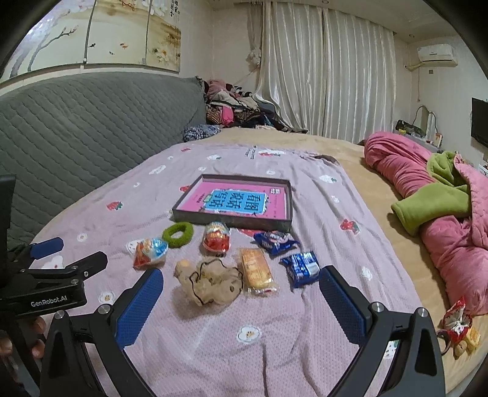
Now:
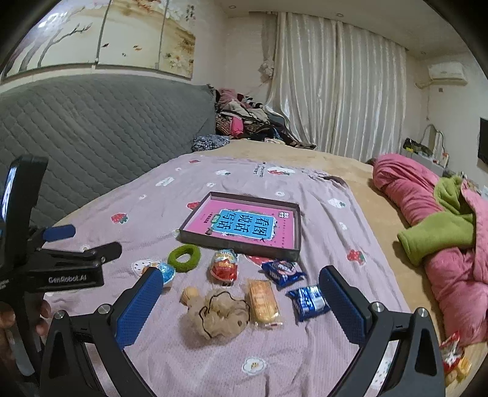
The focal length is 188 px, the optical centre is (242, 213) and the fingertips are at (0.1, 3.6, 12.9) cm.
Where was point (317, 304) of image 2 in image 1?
[311, 270]
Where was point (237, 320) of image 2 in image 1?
[229, 286]
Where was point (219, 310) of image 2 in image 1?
[211, 278]
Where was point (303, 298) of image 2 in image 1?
[297, 264]
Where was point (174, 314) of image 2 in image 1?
[168, 287]
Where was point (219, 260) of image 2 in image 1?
[210, 231]
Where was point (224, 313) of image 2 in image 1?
[217, 280]
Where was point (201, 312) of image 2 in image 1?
[191, 277]
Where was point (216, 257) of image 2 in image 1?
[207, 229]
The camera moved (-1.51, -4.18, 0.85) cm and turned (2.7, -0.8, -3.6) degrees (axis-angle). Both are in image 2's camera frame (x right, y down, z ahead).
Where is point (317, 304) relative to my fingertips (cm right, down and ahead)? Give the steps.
Match in image 1: (311, 270)
Lens distortion: too large to triangulate
Depth ≈ 28.4 cm
Right of the camera ≈ 13.2 cm
Down from the camera ≈ 16.1 cm
Offset = (right, down, depth) - fingertips = (13.2, 16.1, 28.4) - (0.1, 3.6, 12.9) = (13.1, 12.5, 15.5) cm
Between the fingers? no
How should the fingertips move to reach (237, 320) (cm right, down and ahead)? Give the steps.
Match in image 1: (229, 286)
Lens distortion: too large to triangulate
Depth ≈ 24.9 cm
Right of the camera ≈ -0.7 cm
Down from the camera ≈ 16.0 cm
Offset = (right, down, depth) - fingertips = (-0.7, 16.0, 24.9) - (0.1, 3.6, 12.9) = (-0.8, 12.4, 12.0) cm
Between the fingers? no
